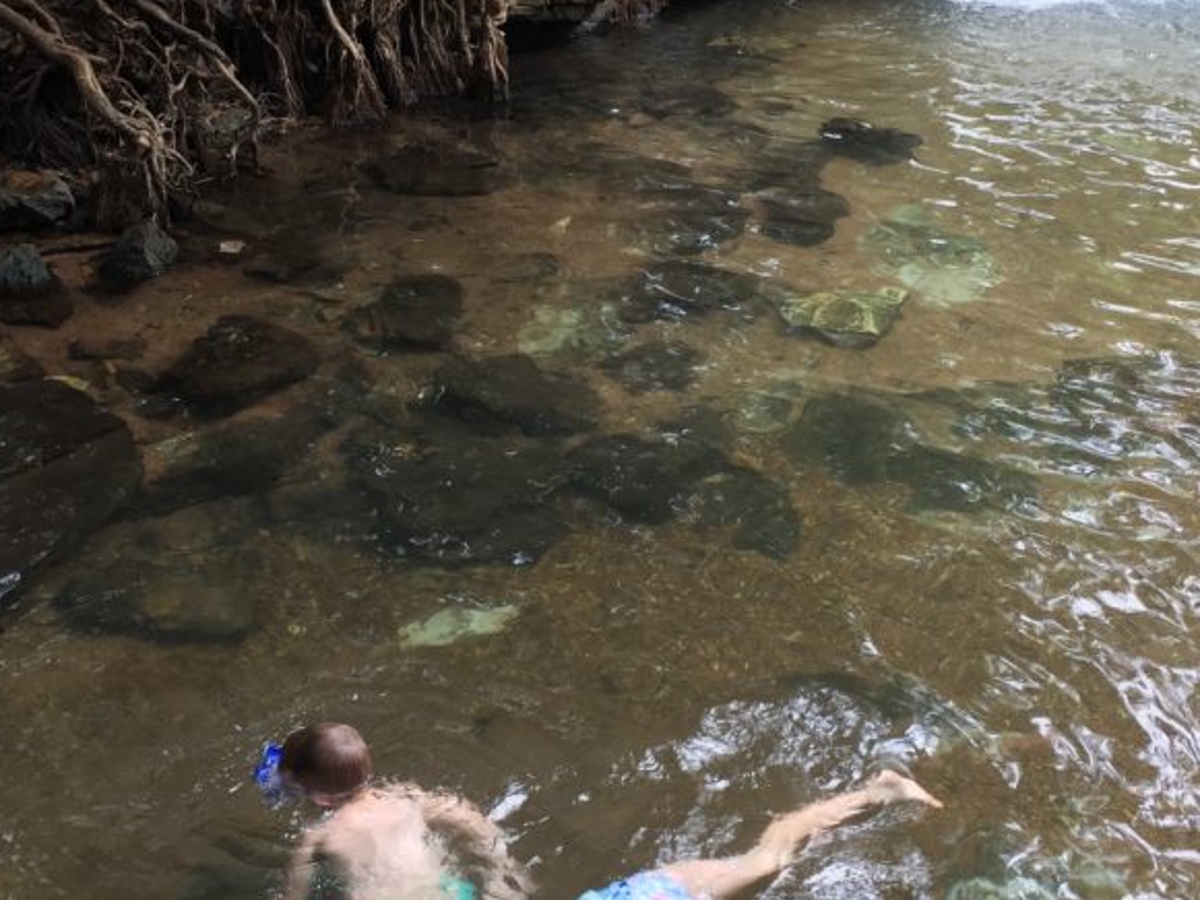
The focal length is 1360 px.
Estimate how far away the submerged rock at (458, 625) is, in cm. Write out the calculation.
Edge pixels: (398, 638), (518, 608)
Real span ~ 31.4 cm
Apparent span = sqrt((518 - 398)**2 + (638 - 608)**2) = 124 px
Depth = focal length * real span / apparent span = 1360 * 31.4 / 124 = 344.4 cm
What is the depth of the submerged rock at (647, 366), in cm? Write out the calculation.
Edge pixels: (603, 367), (702, 359)
Real span ~ 33.8 cm
Apparent span = sqrt((702 - 603)**2 + (367 - 359)**2) = 99 px
Depth = focal length * real span / apparent span = 1360 * 33.8 / 99 = 464.3 cm
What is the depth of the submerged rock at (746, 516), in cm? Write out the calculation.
Edge pixels: (702, 478), (798, 542)
Real span ~ 33.1 cm
Apparent span = sqrt((798 - 702)**2 + (542 - 478)**2) = 115 px
Depth = focal length * real span / apparent span = 1360 * 33.1 / 115 = 391.4 cm
